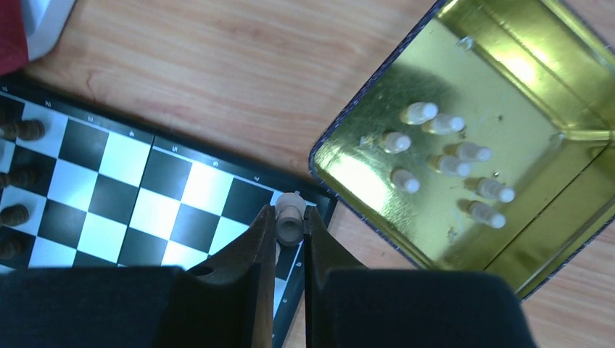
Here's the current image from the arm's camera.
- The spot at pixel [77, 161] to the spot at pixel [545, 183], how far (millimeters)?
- Roughly 355 millimeters
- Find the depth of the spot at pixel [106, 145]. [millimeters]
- Roughly 226 millimeters
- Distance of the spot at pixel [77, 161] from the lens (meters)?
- Roughly 0.23 meters
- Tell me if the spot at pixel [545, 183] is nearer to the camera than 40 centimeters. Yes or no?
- Yes
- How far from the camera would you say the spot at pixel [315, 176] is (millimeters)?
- Roughly 192 millimeters
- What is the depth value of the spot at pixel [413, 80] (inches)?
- Roughly 9 inches
